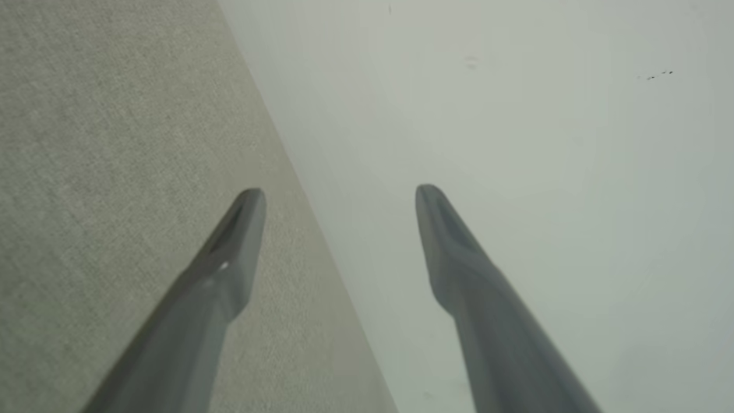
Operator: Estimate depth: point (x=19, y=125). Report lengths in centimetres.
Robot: 14.3 centimetres
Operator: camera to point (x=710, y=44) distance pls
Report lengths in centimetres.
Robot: 50.8 centimetres
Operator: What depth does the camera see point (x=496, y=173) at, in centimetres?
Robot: 63.0 centimetres
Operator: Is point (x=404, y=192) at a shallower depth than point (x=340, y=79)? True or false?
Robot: false
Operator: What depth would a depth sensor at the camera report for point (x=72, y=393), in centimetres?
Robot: 14.7 centimetres
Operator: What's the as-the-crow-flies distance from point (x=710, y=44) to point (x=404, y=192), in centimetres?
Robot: 48.5 centimetres
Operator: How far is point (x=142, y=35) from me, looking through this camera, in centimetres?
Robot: 22.1 centimetres
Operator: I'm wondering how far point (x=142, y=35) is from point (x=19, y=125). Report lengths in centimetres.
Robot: 10.7 centimetres
